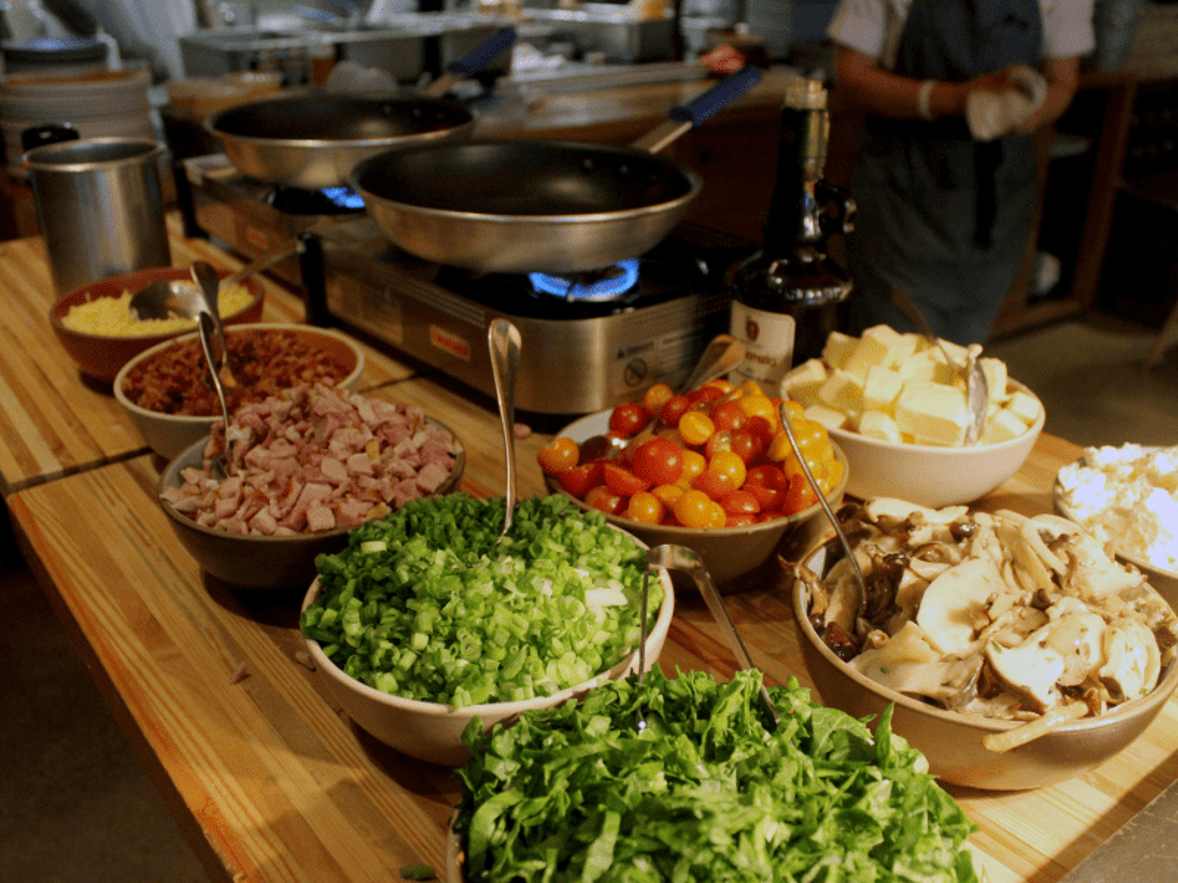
**The dark glass bottle at pixel (x=794, y=252) and the bowl of chopped greens at pixel (x=477, y=617): distance, in inches?**
roughly 16.0 in

**The bowl of chopped greens at pixel (x=477, y=617) is how far from the camera, in inches?**
I'd estimate 28.8 in.

**What would the bowl of cherry tomatoes at pixel (x=703, y=474) measure tip to tip, in inches?**
Probably 7.3 in.

**The white ceramic bowl at pixel (x=449, y=723): how wide, in inches?**
6.2 in

**From end to end, how long is the bowl of chopped greens at pixel (x=477, y=617), in inches?**
About 7.5 in, I think.

